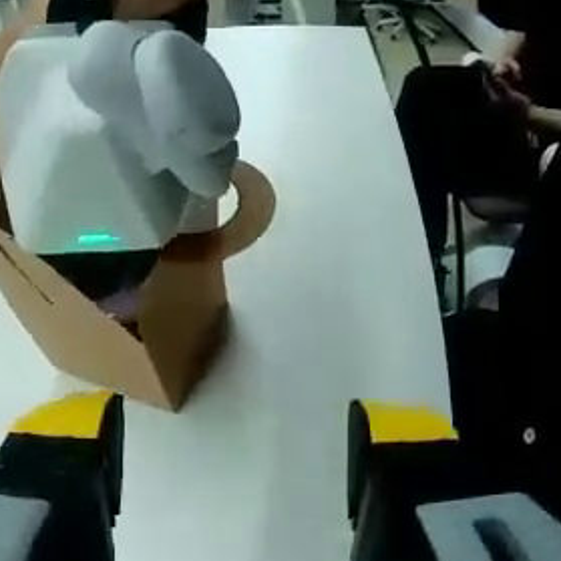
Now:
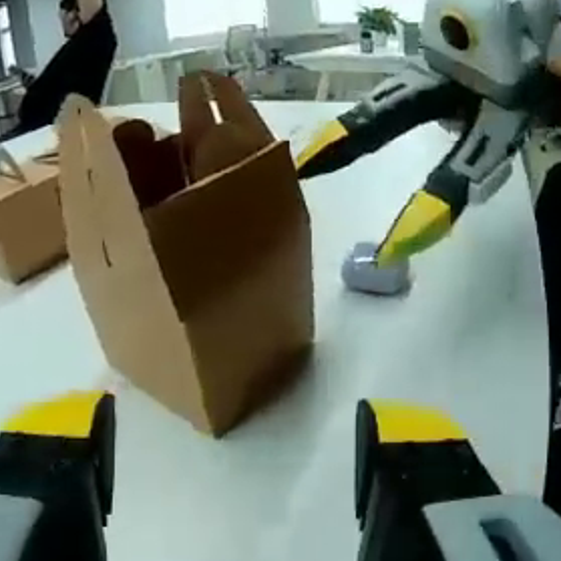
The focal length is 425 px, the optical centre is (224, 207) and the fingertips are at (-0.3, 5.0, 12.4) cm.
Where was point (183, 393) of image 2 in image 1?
[140, 384]
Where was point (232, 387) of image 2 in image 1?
[178, 368]
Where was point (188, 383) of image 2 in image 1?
[143, 377]
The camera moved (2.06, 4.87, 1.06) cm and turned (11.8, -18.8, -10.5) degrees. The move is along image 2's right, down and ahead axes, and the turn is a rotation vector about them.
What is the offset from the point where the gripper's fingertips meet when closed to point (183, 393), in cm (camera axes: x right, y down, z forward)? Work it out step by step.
In image 1: (140, 384)
Lens distortion: significant, but it mostly cancels in the depth
Corrected for the turn = (140, 384) rotated by (-11.8, 18.8, 10.5) degrees = (237, 484)
Disparity in y = 484 - 393 = 91 px
Pixels from centre = 484 - 207 = 277 px
Depth = (focal length * move down - pixels from centre * move ahead) / disparity = (425 * 4.87 - 277 * 1.06) / 91 = (2069.75 - 293.62) / 91 = 1776.13 / 91 = 19.5 cm
Right of the camera ~ -2.0 cm
Down from the camera ~ 9.2 cm
Offset = (right, down, depth) - fingertips = (-2.0, 9.2, 19.5) - (-0.3, 5.0, 12.4) = (-1.7, 4.2, 7.1) cm
Between the fingers? no
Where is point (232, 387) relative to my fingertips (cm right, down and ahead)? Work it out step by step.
In image 1: (178, 368)
Lens distortion: significant, but it mostly cancels in the depth
Corrected for the turn = (178, 368) rotated by (-11.8, 18.8, 10.5) degrees = (280, 481)
Disparity in y = 481 - 387 = 94 px
Pixels from centre = 481 - 207 = 274 px
Depth = (focal length * move down - pixels from centre * move ahead) / disparity = (425 * 4.87 - 274 * 1.06) / 94 = (2069.75 - 290.44) / 94 = 1779.31 / 94 = 18.9 cm
Right of the camera ~ 0.4 cm
Down from the camera ~ 8.5 cm
Offset = (right, down, depth) - fingertips = (0.4, 8.5, 18.9) - (-0.3, 5.0, 12.4) = (0.7, 3.5, 6.5) cm
Between the fingers? no
